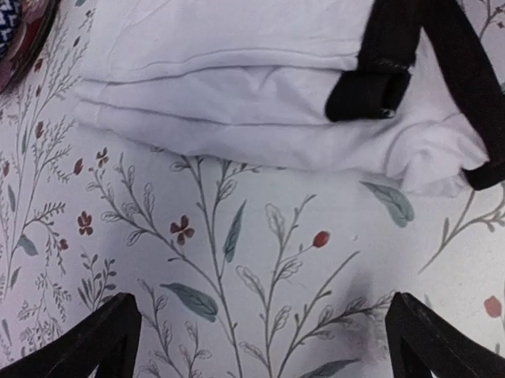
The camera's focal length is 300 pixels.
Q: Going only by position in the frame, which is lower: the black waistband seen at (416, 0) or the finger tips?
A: The finger tips.
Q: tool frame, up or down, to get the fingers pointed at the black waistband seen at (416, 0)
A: Up.
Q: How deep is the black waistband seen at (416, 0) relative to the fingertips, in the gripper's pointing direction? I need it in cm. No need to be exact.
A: 6 centimetres.
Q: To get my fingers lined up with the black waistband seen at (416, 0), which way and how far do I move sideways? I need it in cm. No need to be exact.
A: Right by 6 centimetres.
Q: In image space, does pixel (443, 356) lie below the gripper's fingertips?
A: Yes.
